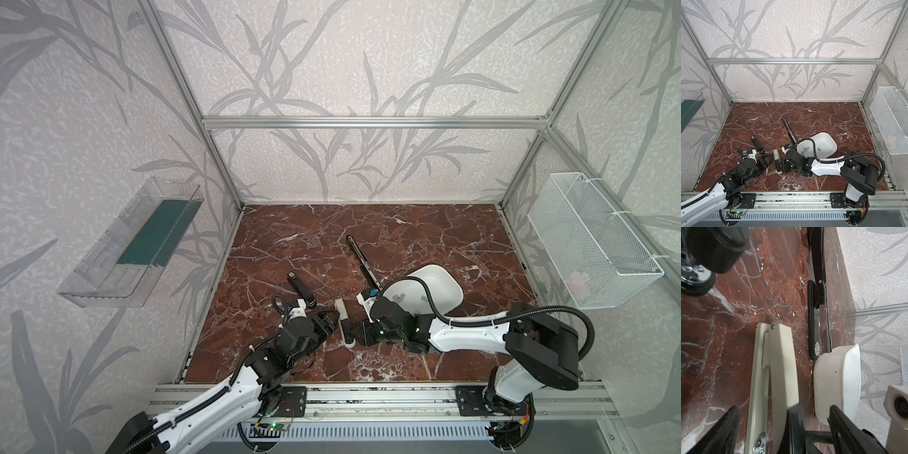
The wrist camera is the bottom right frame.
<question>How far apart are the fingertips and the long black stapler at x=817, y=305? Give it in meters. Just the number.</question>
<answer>0.223</answer>
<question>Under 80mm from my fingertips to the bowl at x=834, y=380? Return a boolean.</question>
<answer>False</answer>
